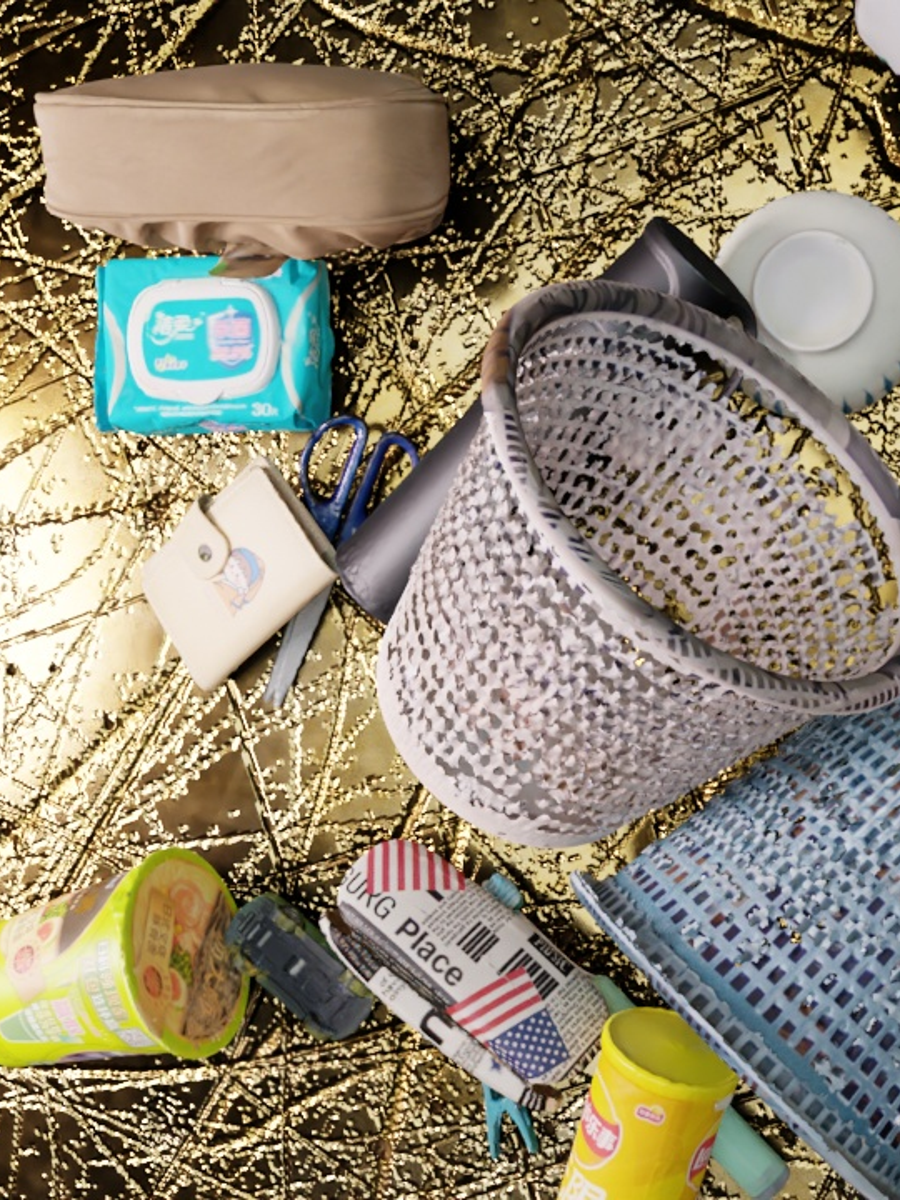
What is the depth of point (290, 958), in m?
0.822
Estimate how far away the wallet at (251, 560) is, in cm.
83.4
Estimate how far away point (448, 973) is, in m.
0.767
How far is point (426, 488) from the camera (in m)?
0.736
